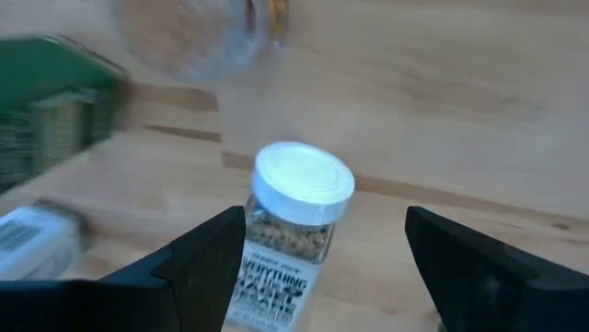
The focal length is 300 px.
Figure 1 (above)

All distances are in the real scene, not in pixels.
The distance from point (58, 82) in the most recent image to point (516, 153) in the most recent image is 19.4 cm.
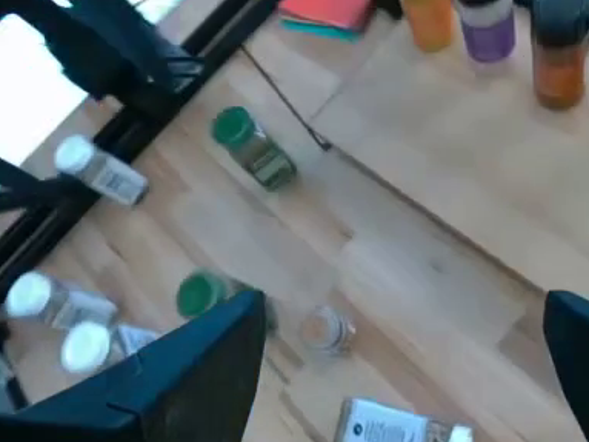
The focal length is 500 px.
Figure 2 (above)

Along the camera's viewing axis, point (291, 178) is 58.0 cm out.
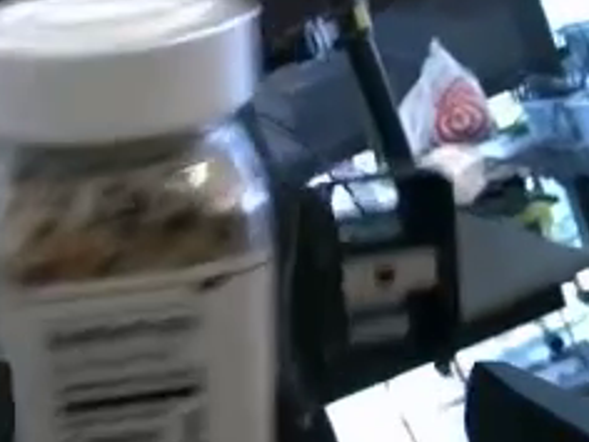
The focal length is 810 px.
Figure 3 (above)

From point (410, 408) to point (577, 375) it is 57.0 cm.
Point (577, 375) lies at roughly 276.2 cm from the camera.
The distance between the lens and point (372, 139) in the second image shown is 50.2 cm.
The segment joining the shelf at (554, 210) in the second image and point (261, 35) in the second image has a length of 48.2 cm.
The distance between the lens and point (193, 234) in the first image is 8.1 cm.
